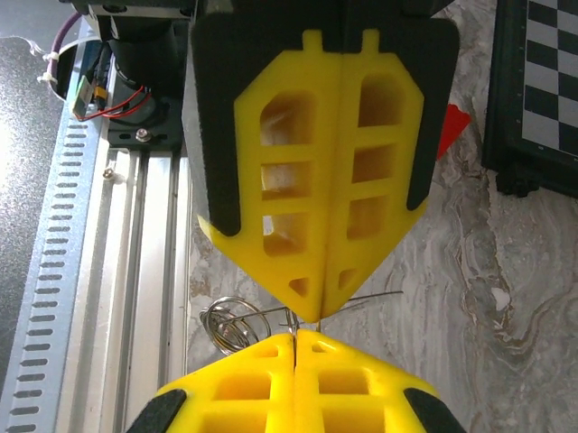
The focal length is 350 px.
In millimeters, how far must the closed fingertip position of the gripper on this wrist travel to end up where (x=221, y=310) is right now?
218

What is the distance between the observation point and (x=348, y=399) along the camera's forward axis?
6.1 centimetres

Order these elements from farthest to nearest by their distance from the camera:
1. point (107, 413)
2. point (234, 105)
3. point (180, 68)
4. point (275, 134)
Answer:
point (180, 68), point (107, 413), point (275, 134), point (234, 105)

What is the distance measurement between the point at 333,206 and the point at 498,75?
47.1cm

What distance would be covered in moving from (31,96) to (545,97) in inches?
21.85

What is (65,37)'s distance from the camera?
15.43 inches

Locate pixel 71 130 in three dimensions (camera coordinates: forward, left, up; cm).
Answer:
(34.9, 21.8, 8.7)

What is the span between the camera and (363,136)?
70 millimetres

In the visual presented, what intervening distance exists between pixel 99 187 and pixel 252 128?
318 millimetres

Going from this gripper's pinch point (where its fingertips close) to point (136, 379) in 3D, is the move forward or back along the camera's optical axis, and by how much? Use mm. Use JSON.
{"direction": "forward", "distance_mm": 177}

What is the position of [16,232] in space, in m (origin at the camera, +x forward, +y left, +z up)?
(0.304, 0.238, -0.013)

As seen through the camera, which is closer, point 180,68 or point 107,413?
point 107,413

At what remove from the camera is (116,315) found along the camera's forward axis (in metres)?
0.287

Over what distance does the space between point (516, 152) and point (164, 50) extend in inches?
14.43

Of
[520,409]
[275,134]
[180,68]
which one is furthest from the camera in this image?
[180,68]

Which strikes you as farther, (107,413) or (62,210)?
(62,210)

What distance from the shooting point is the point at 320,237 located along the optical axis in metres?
0.077

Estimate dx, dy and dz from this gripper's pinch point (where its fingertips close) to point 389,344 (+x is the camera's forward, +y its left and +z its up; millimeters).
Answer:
(212, -85, -75)

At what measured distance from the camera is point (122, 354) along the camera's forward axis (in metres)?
0.276

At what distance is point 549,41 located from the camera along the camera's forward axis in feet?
1.430

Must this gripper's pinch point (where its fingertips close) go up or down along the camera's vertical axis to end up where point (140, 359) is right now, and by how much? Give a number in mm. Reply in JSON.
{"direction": "down", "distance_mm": 77}

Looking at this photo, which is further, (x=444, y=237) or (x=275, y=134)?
(x=444, y=237)

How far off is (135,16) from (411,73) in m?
0.295

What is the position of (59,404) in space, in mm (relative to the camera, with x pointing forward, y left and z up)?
(258, 171, -139)

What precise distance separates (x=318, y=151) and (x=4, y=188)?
0.365m

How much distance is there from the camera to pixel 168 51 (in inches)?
13.40

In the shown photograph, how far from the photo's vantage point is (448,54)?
69mm
